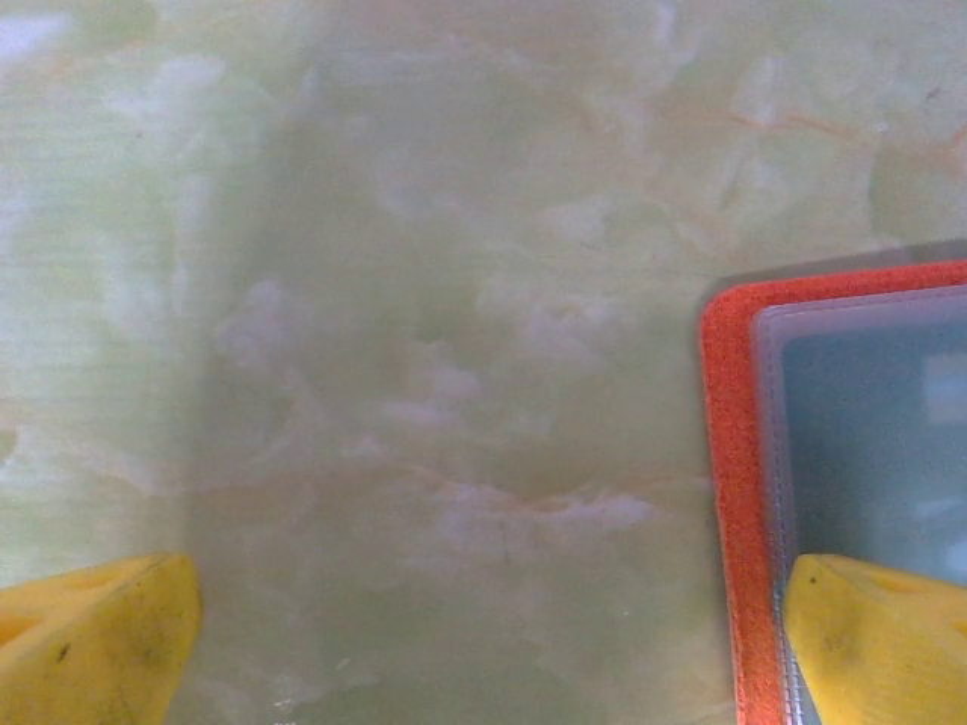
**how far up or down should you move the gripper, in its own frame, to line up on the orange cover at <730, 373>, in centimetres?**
up by 2.3

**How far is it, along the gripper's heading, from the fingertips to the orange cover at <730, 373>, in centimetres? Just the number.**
1.7

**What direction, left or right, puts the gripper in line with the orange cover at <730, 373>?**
right

